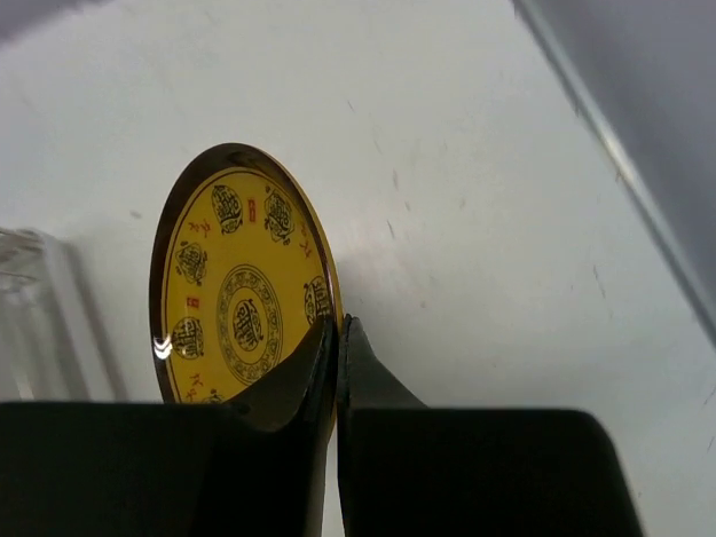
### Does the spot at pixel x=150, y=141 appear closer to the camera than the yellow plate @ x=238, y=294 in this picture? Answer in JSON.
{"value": false}

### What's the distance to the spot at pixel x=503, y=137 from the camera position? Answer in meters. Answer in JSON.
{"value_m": 0.389}

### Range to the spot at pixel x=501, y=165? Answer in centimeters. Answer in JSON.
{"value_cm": 38.6}

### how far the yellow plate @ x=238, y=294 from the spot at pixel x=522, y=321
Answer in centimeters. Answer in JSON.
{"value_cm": 24.9}

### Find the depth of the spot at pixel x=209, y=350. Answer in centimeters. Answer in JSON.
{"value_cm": 21.8}

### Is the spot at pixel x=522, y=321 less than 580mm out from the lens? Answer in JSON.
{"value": true}

